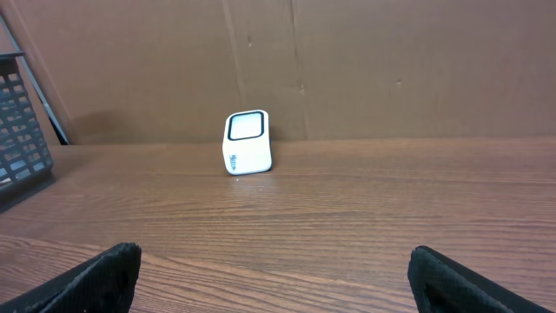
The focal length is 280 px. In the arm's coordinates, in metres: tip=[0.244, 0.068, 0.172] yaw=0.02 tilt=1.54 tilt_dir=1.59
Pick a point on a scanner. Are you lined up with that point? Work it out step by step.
Scanner: at (248, 143)
Where the gripper would land if it went straight down: below the picture
Offset right in the picture ~ -0.073 m
Offset up in the picture ~ 0.408 m
Picture right, in the arm's axes = (cos(yaw), sin(yaw)) = (cos(0.02), sin(0.02)) = (1.000, 0.020)
Picture up, in the arm's axes = (-sin(yaw), cos(yaw)) = (-0.020, 1.000)
Move = offset right * picture right + offset up * picture up = -0.073 * (1.000, 0.020) + 0.408 * (-0.020, 1.000) = (-0.081, 0.407) m
Goal = tip + move = (0.244, 0.068) + (-0.081, 0.407) = (0.163, 0.475) m
Distance to move = sqrt((-0.081)**2 + 0.407**2) = 0.415 m
Lined up (within 0.02 m)? 0.415 >= 0.02, so no
